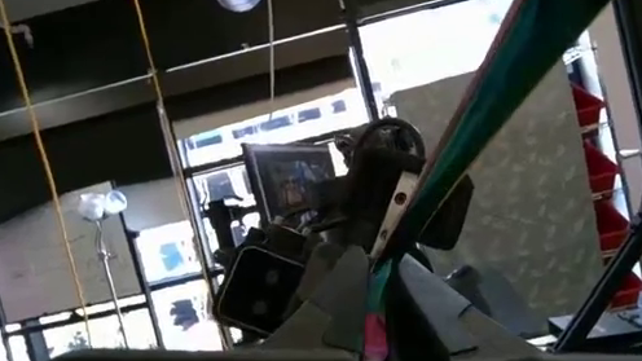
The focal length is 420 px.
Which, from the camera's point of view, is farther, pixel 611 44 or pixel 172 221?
pixel 172 221

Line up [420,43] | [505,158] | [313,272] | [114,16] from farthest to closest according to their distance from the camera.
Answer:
[114,16], [420,43], [505,158], [313,272]

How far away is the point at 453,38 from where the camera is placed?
2.837 m

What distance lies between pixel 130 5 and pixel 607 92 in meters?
3.235

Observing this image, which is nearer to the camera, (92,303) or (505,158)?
(505,158)

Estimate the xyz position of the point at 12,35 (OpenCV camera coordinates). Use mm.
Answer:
(-2300, -1079, 3247)

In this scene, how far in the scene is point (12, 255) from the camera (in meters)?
3.229

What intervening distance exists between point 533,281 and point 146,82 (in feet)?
9.650

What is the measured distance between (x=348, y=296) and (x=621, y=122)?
270.3 centimetres

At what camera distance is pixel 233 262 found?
0.234m

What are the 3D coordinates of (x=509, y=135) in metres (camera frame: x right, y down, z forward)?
(1.021, -0.245, 2.235)

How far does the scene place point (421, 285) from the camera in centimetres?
8.1

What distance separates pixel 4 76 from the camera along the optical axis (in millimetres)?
3258

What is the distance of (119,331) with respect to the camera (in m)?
3.160

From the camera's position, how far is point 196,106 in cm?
327.2

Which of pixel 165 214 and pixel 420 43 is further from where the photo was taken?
pixel 165 214

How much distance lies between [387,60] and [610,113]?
1372 mm

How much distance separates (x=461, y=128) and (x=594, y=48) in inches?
110.62

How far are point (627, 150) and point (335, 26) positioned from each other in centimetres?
198.3

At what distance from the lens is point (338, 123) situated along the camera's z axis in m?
3.181

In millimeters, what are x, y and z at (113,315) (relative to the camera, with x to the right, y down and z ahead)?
(-1567, 1019, 3168)

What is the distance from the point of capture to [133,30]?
3196 millimetres

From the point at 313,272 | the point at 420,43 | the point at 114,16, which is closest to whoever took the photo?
the point at 313,272
